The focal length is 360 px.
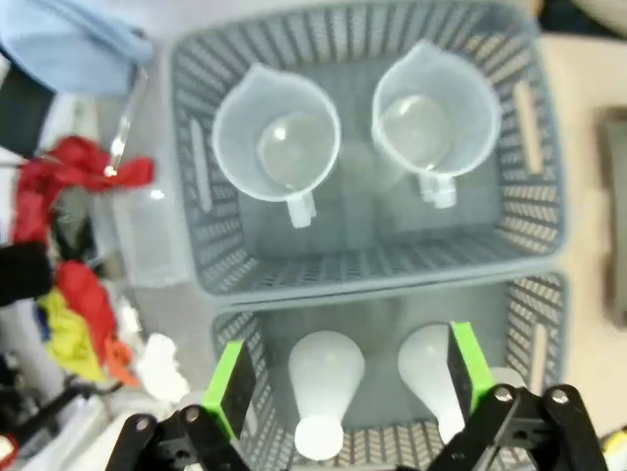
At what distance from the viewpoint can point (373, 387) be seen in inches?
15.38

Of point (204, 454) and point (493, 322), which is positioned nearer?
point (204, 454)

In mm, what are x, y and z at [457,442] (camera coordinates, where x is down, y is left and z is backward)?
(51, -36, -73)

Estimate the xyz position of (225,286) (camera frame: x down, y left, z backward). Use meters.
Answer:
(0.042, 0.073, -0.290)

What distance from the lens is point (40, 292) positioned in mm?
1038

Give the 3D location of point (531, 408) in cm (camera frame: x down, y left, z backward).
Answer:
(4.9, -6.2, -8.1)

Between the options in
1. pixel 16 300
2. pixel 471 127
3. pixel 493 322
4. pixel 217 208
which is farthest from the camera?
pixel 16 300

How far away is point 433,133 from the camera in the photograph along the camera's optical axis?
0.35 m

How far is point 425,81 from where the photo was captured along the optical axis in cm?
28.0

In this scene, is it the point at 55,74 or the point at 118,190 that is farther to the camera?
the point at 118,190

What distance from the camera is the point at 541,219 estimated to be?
0.27 m

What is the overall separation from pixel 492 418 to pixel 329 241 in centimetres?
29.9

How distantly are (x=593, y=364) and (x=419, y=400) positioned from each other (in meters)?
0.27

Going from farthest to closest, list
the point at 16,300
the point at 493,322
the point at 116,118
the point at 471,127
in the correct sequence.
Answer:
the point at 116,118
the point at 16,300
the point at 493,322
the point at 471,127

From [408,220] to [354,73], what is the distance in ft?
0.54

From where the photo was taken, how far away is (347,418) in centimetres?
40.0

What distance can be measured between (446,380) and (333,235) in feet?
0.60

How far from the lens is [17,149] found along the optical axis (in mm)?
930

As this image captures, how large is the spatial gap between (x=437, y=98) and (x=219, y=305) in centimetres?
27.8

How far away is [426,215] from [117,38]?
115.8cm

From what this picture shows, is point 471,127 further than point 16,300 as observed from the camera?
No

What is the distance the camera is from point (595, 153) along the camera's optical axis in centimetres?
33.5

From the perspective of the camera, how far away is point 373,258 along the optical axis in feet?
1.05
